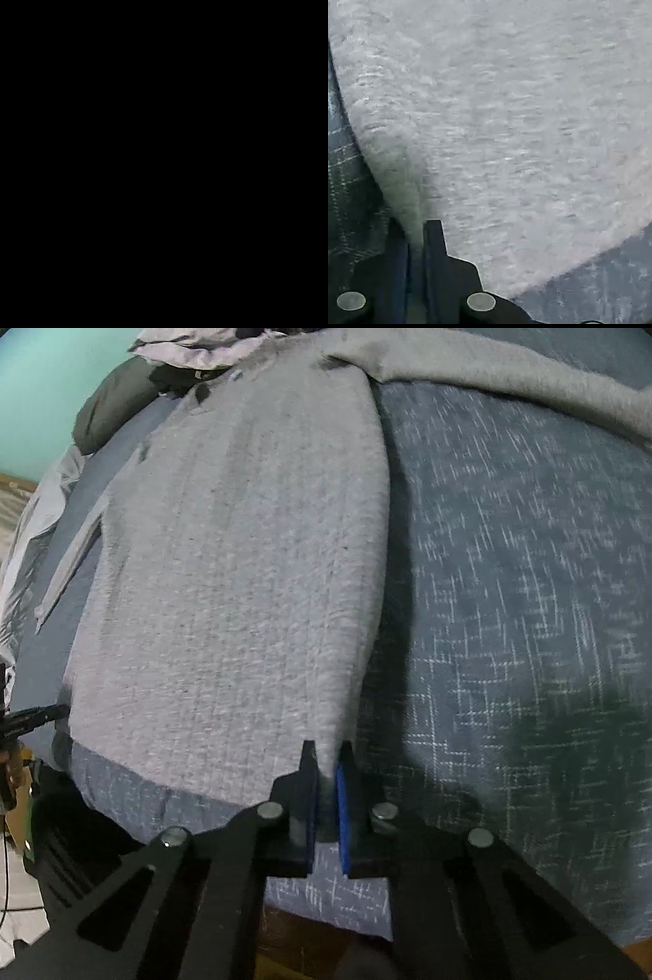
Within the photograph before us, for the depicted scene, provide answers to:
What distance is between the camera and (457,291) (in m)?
0.088

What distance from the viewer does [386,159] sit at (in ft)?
0.433

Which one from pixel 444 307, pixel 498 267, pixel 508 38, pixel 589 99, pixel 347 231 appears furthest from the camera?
pixel 589 99

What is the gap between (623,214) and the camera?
0.688 feet

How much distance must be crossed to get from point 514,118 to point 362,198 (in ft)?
0.254

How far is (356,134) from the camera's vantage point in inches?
5.04

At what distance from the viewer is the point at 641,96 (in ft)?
0.787

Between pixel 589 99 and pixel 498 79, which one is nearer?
pixel 498 79

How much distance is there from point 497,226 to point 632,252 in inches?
4.16

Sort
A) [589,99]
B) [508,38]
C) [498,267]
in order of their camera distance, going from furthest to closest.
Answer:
[589,99]
[508,38]
[498,267]

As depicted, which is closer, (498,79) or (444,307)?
(444,307)

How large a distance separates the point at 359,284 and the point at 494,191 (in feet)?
0.276

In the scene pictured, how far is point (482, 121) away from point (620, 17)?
0.156 meters

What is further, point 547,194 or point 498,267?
point 547,194

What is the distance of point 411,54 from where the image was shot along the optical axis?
0.144 m

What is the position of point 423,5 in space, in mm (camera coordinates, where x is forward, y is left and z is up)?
(150, 28, 69)

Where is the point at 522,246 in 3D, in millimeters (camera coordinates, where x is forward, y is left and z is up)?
(162, -15, -37)

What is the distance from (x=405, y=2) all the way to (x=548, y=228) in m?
0.123

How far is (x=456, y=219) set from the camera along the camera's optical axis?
0.146 meters

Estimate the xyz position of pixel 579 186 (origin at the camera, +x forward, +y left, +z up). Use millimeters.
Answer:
(189, -47, -13)

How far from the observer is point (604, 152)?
205mm

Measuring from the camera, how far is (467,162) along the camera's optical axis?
0.152 m
